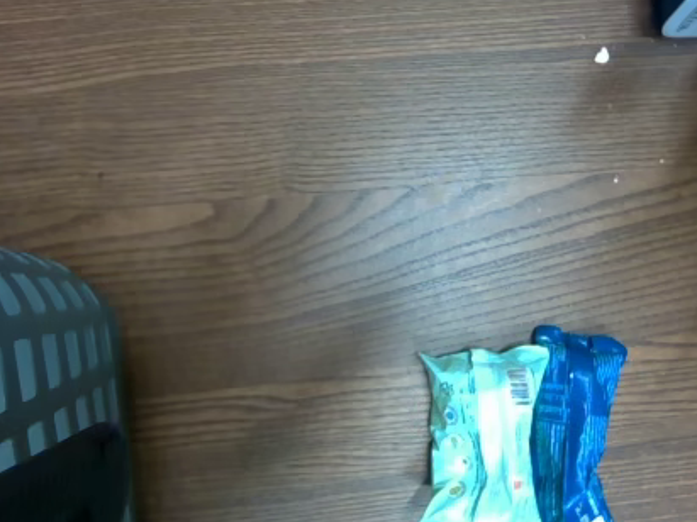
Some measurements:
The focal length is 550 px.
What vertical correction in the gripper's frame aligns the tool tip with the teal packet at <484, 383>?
15.4 cm down

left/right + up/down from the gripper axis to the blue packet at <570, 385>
10.5 cm to the right; 15.9 cm down

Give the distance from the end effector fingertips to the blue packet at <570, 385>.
around 28.8 cm

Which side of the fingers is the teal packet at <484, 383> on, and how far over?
4.8 cm to the right

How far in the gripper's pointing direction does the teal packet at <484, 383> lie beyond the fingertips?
around 21.2 cm

